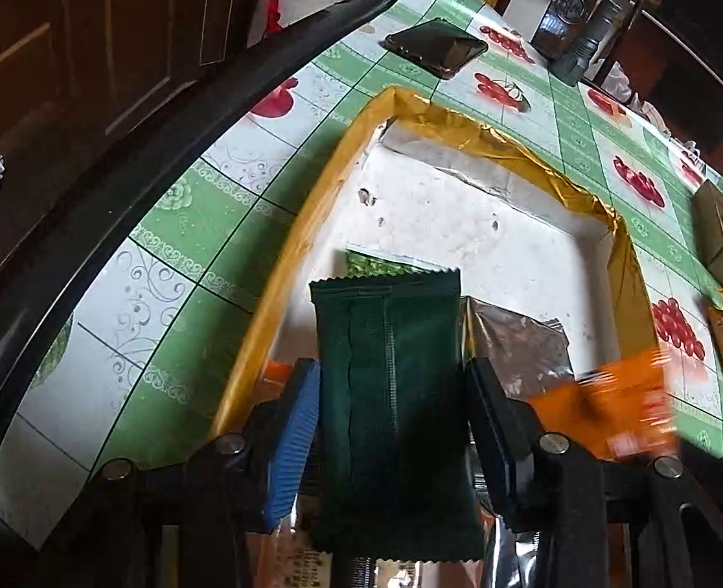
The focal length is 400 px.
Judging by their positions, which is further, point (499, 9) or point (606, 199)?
point (499, 9)

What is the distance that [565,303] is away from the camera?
8.72 inches

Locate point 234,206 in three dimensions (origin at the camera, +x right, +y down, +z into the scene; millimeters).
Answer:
(-64, -43, 189)

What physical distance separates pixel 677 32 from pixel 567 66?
1.163 m

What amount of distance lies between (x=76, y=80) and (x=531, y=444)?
108.9 centimetres

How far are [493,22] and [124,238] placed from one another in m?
0.557

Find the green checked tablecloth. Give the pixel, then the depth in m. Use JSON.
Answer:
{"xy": [186, 229], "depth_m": 0.174}

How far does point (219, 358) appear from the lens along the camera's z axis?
0.153 metres

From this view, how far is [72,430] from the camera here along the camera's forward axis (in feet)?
0.387

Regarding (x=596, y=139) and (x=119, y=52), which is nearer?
(x=596, y=139)

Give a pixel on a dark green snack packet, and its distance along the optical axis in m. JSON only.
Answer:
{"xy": [394, 332], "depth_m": 0.128}

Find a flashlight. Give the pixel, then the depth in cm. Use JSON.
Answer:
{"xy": [588, 47], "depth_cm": 41.4}

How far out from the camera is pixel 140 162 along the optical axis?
0.177 metres

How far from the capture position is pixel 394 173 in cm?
23.0

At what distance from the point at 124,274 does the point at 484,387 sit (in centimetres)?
14.9

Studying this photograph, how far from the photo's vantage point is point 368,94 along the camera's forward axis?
279 mm

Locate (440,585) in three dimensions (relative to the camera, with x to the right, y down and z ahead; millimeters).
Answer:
(27, 113, 122)

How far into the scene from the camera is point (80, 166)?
85.9 cm

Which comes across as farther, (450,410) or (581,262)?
(581,262)

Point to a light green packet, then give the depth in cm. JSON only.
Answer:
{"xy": [374, 264], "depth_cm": 19.3}

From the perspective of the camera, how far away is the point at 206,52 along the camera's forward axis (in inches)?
45.32

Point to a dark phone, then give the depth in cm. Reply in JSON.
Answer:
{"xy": [436, 47], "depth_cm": 35.8}
